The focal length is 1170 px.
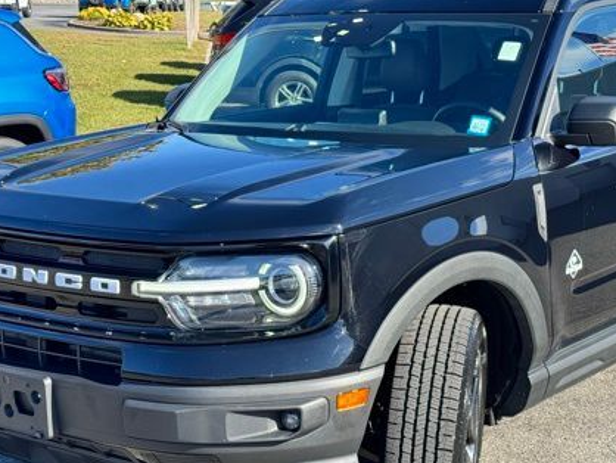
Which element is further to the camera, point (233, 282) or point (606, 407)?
point (606, 407)

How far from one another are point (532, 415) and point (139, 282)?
2.42m

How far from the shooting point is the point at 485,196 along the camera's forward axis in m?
3.74

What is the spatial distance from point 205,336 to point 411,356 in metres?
0.66

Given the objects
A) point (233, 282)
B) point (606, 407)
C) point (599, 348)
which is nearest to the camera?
point (233, 282)

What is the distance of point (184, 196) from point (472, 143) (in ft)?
3.70

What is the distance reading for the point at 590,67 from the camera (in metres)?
4.46

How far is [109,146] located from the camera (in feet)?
14.2

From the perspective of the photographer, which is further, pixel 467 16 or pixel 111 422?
pixel 467 16

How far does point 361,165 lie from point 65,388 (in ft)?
3.80

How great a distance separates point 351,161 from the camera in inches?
150

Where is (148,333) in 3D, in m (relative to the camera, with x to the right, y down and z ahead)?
(-0.44, 0.28, 3.25)

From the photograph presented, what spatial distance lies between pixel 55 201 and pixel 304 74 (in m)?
1.64

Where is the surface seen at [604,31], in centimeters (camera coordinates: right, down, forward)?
(117, -79, 458)

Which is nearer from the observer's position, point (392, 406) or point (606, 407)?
point (392, 406)

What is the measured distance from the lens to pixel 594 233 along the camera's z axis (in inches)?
166

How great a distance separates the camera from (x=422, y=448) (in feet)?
11.4

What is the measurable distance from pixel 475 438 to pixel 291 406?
0.87 m

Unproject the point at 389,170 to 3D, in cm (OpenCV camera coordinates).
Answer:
(26, -19, 366)

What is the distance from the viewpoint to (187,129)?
4.63 meters

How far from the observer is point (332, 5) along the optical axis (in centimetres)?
497

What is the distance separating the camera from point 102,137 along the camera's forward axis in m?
4.61

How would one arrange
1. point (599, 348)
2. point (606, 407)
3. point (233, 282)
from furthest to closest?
point (606, 407)
point (599, 348)
point (233, 282)
